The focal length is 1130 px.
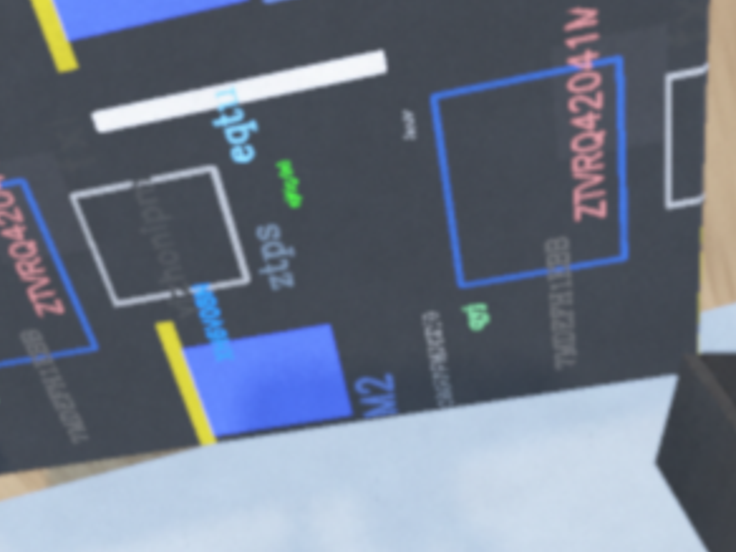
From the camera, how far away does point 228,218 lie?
0.485 ft

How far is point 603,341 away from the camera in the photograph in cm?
17.2

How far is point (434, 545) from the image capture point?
6.120ft

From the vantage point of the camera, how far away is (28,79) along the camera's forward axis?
129mm

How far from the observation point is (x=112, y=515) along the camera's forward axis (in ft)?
5.72

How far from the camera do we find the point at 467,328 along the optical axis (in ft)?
0.55

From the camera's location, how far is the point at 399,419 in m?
1.65

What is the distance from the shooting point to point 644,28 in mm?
136

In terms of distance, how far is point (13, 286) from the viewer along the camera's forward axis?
0.15m
